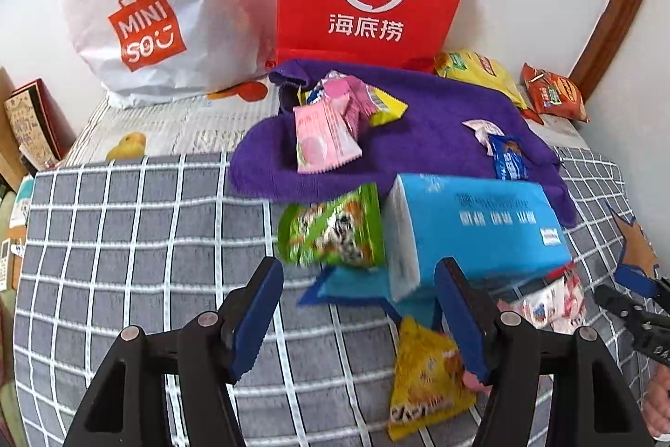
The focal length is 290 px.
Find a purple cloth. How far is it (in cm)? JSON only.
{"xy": [429, 141], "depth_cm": 33.1}
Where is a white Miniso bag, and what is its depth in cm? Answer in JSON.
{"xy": [155, 17], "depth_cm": 20.8}
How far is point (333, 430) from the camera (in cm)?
13.5
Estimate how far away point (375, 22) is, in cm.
31.6
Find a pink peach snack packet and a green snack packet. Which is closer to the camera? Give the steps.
Pink peach snack packet: pixel (326, 145), depth ≈ 22.8 cm
Green snack packet: pixel (339, 231), depth ≈ 18.5 cm
Comparison: 18.5 < 22.8
Closer: green snack packet
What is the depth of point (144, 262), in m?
0.177
